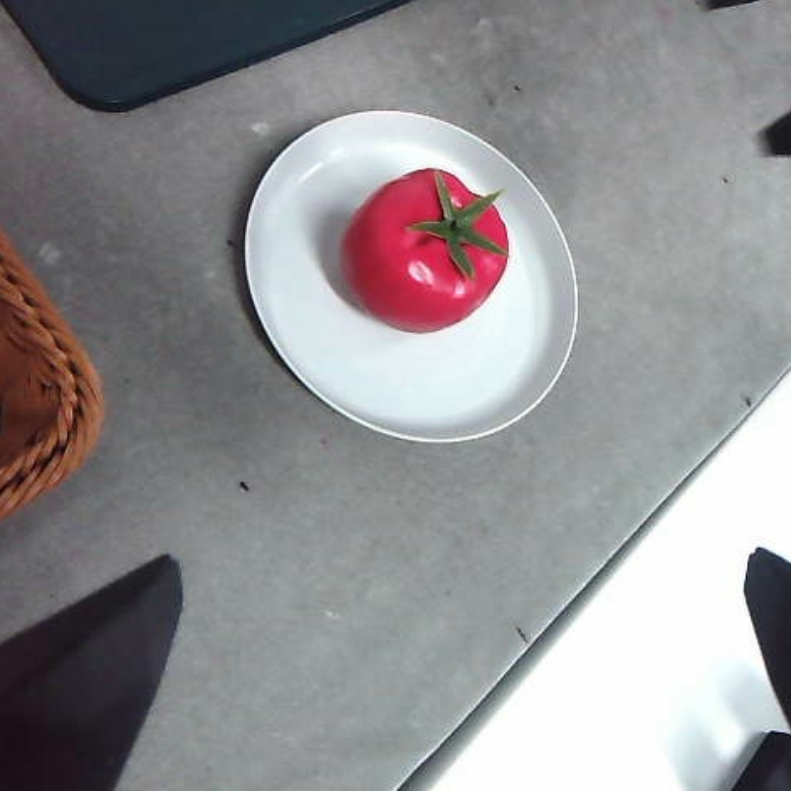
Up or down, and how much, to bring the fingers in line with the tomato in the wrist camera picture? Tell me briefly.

Nudge it 0.8 centimeters up.

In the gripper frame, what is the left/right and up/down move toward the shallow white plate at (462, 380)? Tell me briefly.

Move the gripper 0.3 centimeters left and 7.0 centimeters down.

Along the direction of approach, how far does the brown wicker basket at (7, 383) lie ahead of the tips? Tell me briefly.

18.1 centimeters more.

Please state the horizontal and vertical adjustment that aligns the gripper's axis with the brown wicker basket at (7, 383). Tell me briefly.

The gripper should go 18.3 centimeters left and 3.4 centimeters down.

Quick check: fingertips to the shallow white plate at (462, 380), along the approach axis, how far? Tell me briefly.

28.7 centimeters or so.

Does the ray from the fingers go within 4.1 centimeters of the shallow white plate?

No

